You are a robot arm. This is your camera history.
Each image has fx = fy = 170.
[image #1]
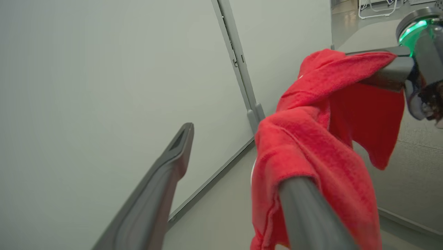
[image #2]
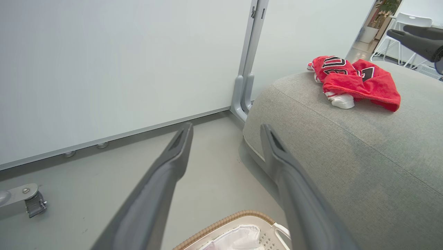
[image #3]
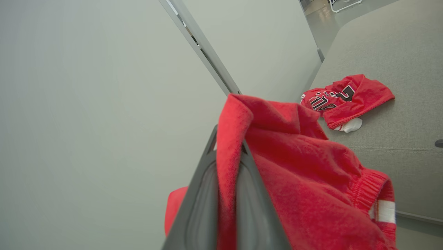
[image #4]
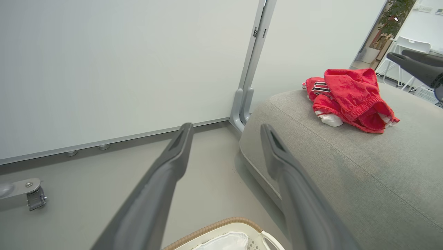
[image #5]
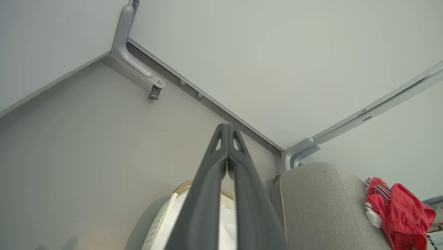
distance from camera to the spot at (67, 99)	49.9 cm
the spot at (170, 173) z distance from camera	57.7 cm
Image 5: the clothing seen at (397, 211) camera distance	42.9 cm
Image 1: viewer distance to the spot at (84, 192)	53.1 cm
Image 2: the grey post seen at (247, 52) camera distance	73.5 cm
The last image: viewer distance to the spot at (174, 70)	76.9 cm
